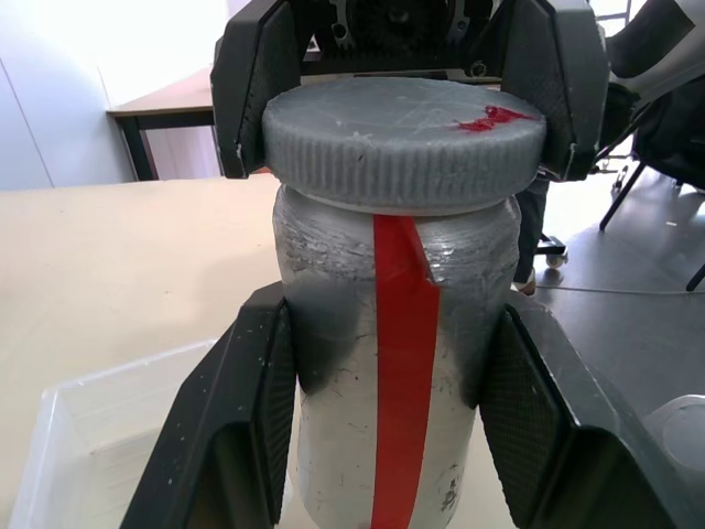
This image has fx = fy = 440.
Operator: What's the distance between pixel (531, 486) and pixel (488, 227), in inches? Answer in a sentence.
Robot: A string stretched from pixel (531, 486) to pixel (488, 227) would measure 1.6 inches.
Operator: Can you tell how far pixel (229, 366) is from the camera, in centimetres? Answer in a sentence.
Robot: Pixel (229, 366) lies at roughly 6.7 centimetres from the camera.
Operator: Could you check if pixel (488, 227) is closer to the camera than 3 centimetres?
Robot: No.
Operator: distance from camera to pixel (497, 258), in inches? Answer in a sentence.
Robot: In this image, the depth of pixel (497, 258) is roughly 2.7 inches.
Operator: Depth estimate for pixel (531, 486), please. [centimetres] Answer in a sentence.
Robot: Pixel (531, 486) appears at a camera distance of 6.5 centimetres.
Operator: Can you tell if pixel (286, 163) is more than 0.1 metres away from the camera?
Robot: No.
